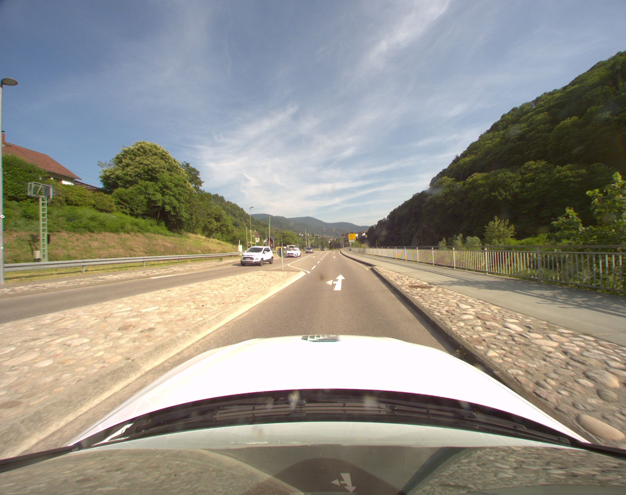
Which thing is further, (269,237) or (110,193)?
(269,237)

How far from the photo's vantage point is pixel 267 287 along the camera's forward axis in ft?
26.0

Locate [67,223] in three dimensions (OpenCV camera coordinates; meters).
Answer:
(-27.14, -2.42, 25.47)

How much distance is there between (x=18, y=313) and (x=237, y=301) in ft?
15.8

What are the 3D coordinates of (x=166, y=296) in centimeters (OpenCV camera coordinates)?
(-390, 130, 606)

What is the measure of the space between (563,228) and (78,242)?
36.7 meters

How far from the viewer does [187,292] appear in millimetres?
6733

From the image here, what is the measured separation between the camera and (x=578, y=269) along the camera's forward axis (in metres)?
6.91

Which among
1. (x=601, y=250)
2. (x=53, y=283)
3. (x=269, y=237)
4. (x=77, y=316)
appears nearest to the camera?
(x=77, y=316)

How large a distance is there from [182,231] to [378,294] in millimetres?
48194

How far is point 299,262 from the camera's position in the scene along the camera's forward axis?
23858 mm

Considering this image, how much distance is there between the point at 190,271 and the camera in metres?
15.0

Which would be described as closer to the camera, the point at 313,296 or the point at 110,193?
the point at 313,296

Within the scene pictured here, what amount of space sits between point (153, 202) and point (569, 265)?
54.4 metres

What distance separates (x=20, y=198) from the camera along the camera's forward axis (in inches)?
939

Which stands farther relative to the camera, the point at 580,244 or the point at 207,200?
the point at 207,200

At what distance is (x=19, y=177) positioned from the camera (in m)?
23.6

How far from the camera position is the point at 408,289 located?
745cm

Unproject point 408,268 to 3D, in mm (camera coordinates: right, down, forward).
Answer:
(5195, 1282, 13315)

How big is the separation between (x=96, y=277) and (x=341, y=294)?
1180 centimetres

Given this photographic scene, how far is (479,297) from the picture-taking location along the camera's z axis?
6.14 meters

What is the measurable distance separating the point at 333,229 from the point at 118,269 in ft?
202

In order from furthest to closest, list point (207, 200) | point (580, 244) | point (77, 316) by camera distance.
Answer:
point (207, 200) → point (580, 244) → point (77, 316)
